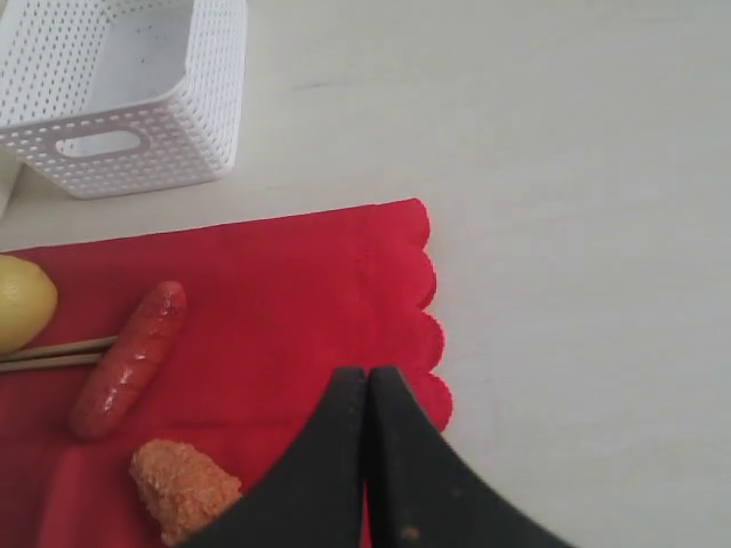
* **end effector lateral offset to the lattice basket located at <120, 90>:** left 19.2 centimetres
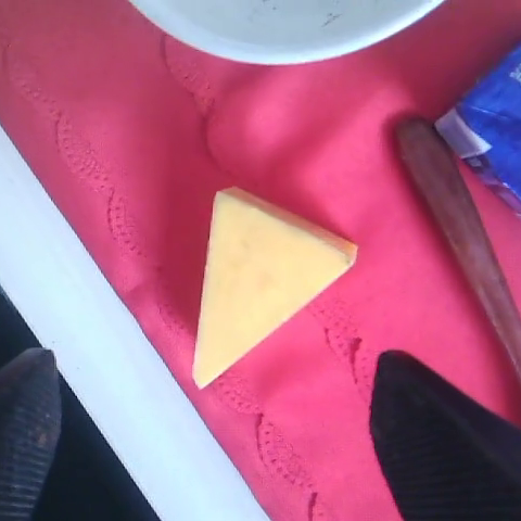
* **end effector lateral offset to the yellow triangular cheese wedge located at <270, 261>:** right 1.8 centimetres
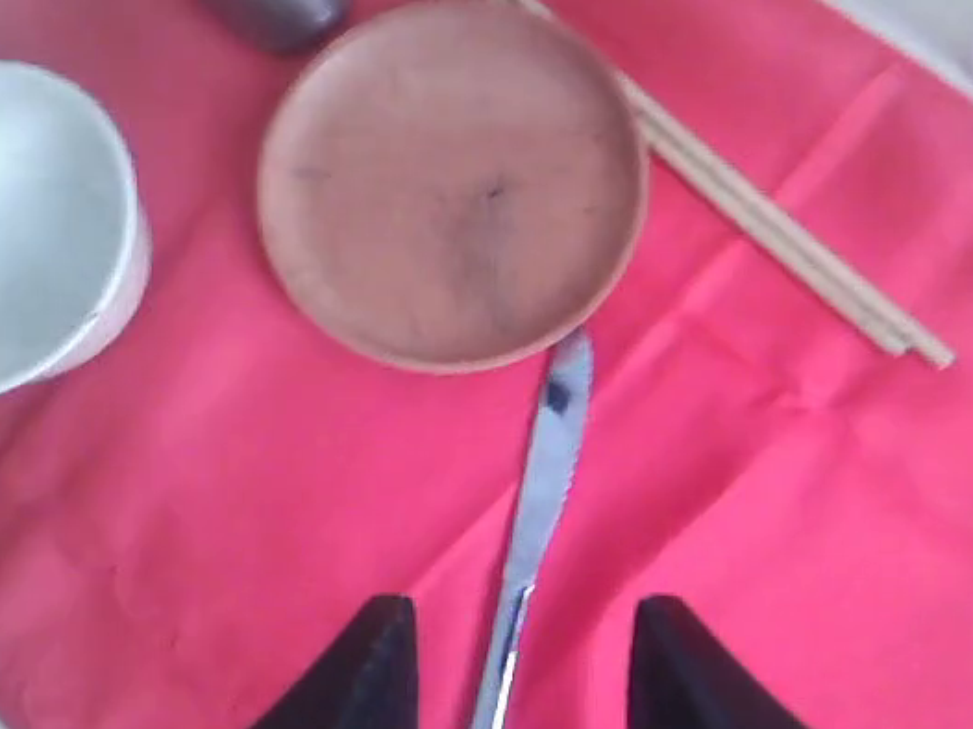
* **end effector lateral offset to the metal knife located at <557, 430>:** right 1.5 centimetres
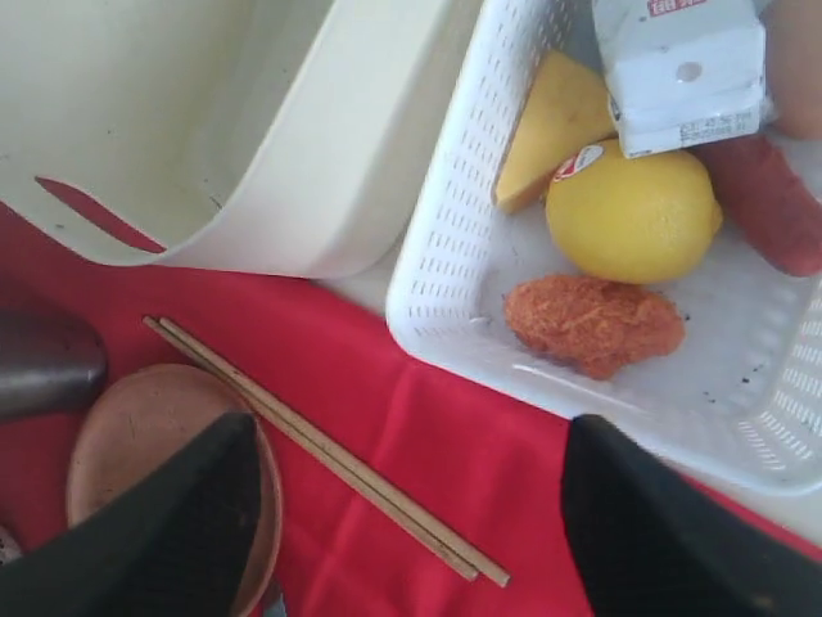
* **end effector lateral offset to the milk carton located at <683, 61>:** right 8.8 centimetres
